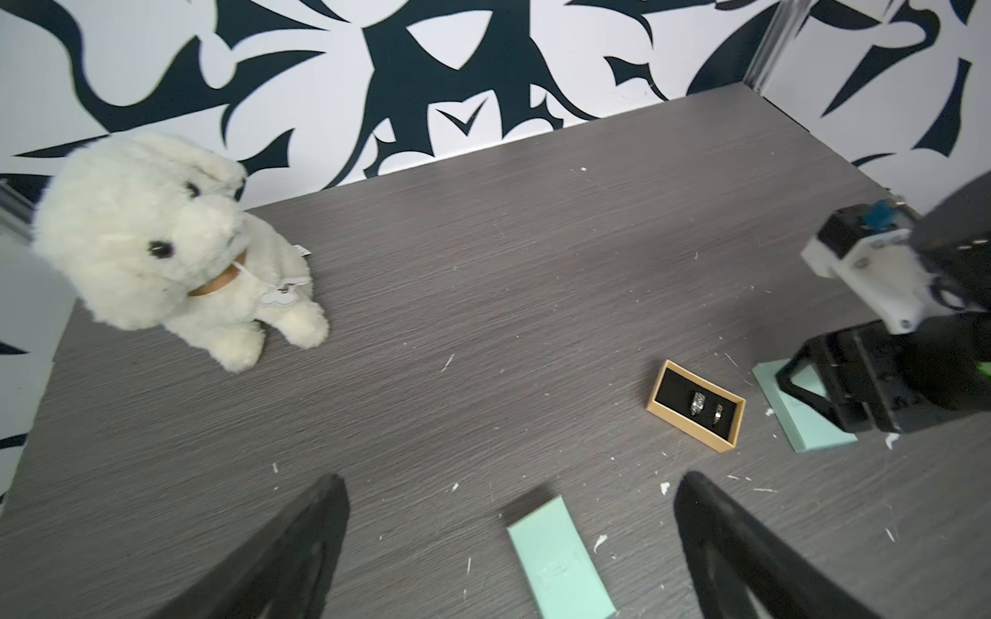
* **the tan box at (689, 425) approach-axis distance ahead of gripper (centimetres):** 17.9
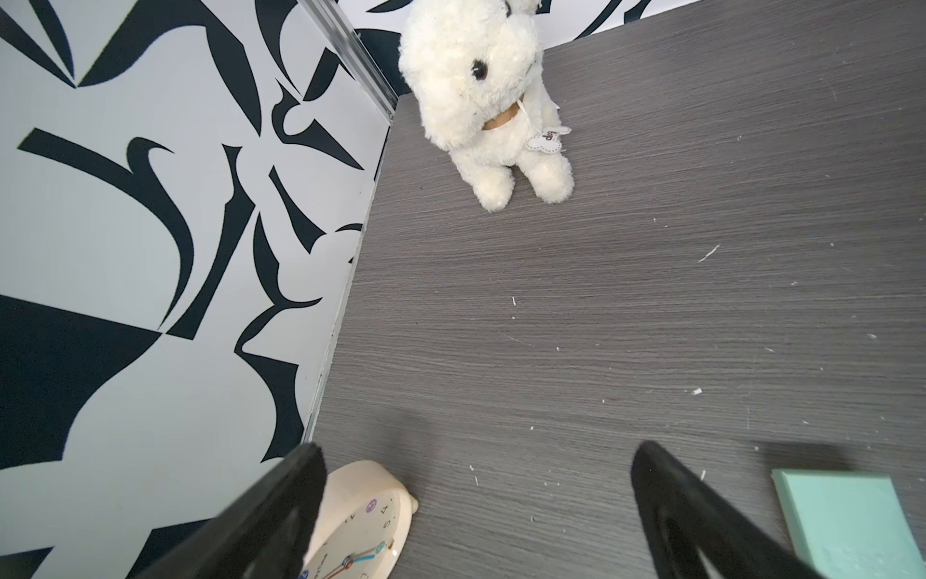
* **the cream alarm clock at (361, 520) approach-axis distance ahead of gripper (centimetres):** 8.5
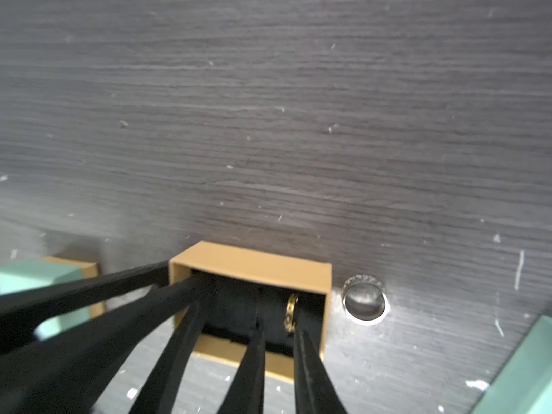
* **the open tan box at (252, 259) approach-axis distance ahead of gripper (centimetres):** 3.1
